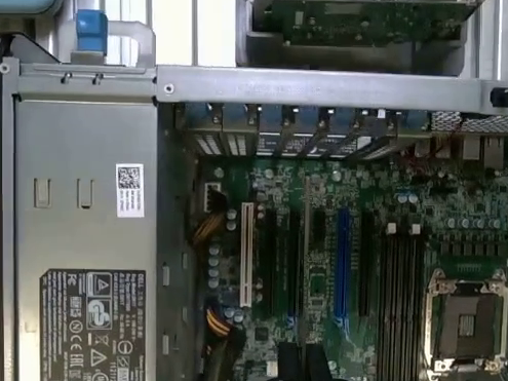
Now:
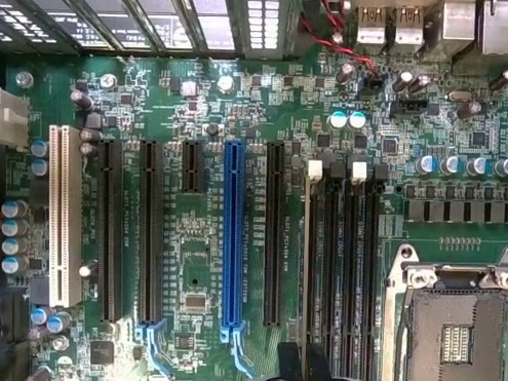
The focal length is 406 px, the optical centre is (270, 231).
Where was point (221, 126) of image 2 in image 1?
[333, 200]
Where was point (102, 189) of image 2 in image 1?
[264, 237]
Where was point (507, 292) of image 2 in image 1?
[495, 295]
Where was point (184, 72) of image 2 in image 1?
[312, 168]
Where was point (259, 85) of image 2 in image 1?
[355, 176]
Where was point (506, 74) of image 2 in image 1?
[495, 172]
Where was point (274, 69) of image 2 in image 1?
[364, 166]
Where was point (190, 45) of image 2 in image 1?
[319, 154]
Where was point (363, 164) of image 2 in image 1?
[418, 226]
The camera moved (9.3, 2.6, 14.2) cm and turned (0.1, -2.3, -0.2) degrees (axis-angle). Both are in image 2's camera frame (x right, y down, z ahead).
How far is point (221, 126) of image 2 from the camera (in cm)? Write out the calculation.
In image 1: (333, 200)
Lens distortion: small
With the camera's turn undone = (333, 200) rotated by (-0.1, 2.3, 0.2) degrees = (350, 201)
Shift in x = 350 - 221 = 129 px
Pixels from centre = 350 - 270 = 80 px
Depth = (focal length * move right - pixels from centre * move ahead) / shift = (406 * 9.3 - 80 * 14.2) / 129 = (3775.8 - 1136) / 129 = 2639.8 / 129 = 20.5 cm
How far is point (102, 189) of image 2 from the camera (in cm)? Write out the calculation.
In image 1: (264, 237)
Lens distortion: small
With the camera's turn undone = (264, 237) rotated by (-0.1, 2.3, 0.2) degrees = (280, 238)
Shift in x = 280 - 102 = 178 px
Pixels from centre = 280 - 270 = 10 px
Depth = (focal length * move right - pixels from centre * move ahead) / shift = (406 * 9.3 - 10 * 14.2) / 178 = (3775.8 - 142) / 178 = 3633.8 / 178 = 20.4 cm
